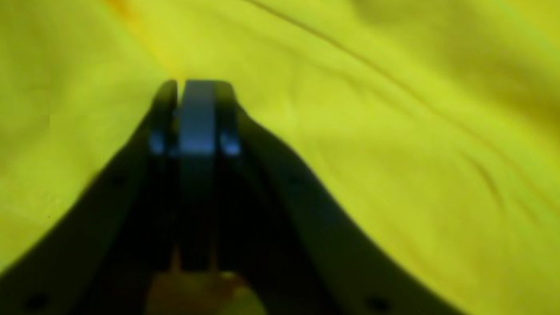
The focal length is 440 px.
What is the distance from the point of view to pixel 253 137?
0.094 metres

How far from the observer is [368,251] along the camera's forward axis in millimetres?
70

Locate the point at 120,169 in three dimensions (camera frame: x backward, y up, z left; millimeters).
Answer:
(-81, -2, 31)

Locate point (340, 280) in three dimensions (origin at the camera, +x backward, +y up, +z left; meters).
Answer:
(-0.063, -0.017, -0.008)

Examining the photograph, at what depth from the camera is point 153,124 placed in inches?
3.64

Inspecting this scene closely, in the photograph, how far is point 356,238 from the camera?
7.2cm

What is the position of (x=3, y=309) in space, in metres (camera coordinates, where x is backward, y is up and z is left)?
(-0.051, -0.019, 0.035)

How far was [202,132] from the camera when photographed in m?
0.090

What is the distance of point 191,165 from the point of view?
0.088m

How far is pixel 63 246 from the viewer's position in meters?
0.063

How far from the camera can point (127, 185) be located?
0.254 feet

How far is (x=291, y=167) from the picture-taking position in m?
0.087
